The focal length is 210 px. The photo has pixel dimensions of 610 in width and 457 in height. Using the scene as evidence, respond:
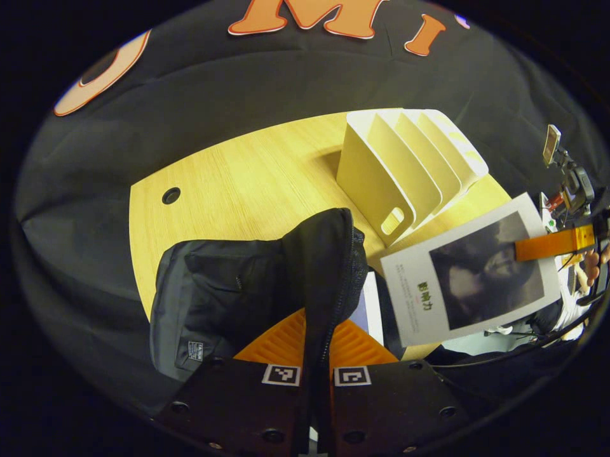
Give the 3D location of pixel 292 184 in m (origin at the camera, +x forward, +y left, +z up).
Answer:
(0.475, 0.030, 0.120)

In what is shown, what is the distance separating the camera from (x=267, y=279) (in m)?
0.29

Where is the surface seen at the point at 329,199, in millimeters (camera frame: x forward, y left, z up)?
(458, -56, 75)

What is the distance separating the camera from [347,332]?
4.07 inches

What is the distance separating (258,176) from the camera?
0.48m

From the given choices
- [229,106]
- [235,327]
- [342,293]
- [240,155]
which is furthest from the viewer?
[240,155]

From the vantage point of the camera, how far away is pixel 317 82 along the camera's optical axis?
0.44 meters

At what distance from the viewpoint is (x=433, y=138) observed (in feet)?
1.29

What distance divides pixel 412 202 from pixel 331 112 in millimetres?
489

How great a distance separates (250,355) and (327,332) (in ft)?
0.15

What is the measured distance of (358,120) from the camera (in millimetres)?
345

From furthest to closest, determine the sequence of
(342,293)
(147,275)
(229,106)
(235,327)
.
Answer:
1. (229,106)
2. (147,275)
3. (235,327)
4. (342,293)

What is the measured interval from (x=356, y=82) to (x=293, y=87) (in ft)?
0.76

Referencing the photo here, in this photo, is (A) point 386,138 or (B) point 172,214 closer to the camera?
(A) point 386,138

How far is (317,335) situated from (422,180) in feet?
1.18

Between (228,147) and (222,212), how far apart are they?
0.852 feet

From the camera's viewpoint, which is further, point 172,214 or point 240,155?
point 240,155

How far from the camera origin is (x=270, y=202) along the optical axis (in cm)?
44.8

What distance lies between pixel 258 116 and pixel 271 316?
0.57 metres

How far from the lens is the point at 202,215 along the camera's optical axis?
42.5cm

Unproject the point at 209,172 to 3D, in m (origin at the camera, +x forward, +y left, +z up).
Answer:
(0.487, 0.258, 0.172)

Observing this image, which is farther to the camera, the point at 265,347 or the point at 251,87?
the point at 251,87

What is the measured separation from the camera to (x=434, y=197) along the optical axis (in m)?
0.32
